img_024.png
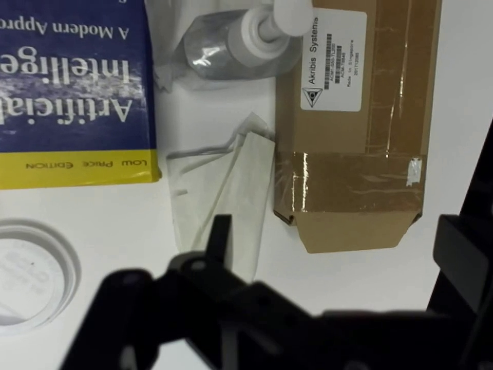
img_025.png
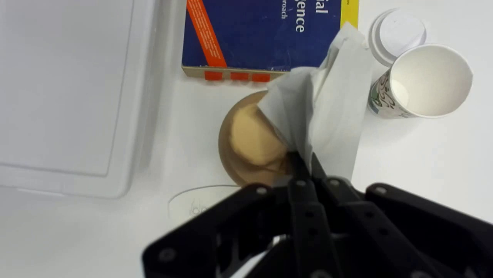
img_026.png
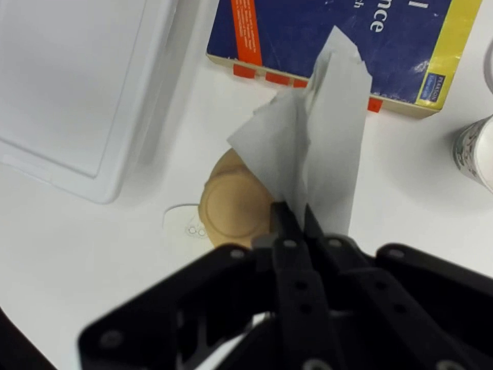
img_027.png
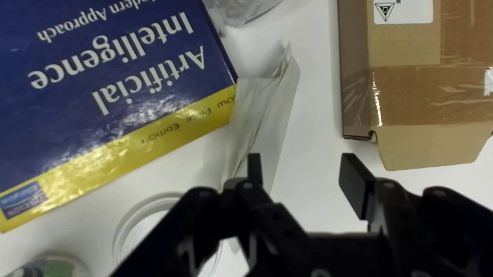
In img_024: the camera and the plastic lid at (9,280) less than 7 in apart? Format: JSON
{"estimate": false}
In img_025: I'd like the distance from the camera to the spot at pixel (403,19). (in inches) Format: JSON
{"estimate_in": 16.2}
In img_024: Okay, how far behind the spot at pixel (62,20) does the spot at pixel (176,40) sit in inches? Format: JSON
{"estimate_in": 1.9}
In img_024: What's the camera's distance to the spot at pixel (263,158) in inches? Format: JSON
{"estimate_in": 12.9}
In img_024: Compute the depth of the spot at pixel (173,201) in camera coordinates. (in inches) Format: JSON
{"estimate_in": 12.7}
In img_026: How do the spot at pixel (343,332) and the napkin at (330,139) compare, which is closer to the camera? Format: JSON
{"estimate": "spot at pixel (343,332)"}
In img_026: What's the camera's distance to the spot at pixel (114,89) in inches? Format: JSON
{"estimate_in": 13.7}
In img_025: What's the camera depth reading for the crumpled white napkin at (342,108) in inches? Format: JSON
{"estimate_in": 6.5}
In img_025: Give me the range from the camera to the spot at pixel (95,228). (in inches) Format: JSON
{"estimate_in": 17.0}
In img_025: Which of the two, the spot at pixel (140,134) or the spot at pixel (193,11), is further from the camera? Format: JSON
{"estimate": "spot at pixel (193,11)"}
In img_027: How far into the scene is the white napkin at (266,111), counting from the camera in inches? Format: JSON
{"estimate_in": 8.8}
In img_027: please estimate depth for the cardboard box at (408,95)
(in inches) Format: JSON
{"estimate_in": 9.3}
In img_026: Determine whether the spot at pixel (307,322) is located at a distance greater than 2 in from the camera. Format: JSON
{"estimate": true}
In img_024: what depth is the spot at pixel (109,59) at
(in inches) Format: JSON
{"estimate_in": 10.0}
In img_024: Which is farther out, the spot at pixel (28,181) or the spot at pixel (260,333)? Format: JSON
{"estimate": "spot at pixel (28,181)"}
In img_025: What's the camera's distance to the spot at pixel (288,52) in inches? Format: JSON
{"estimate_in": 15.3}
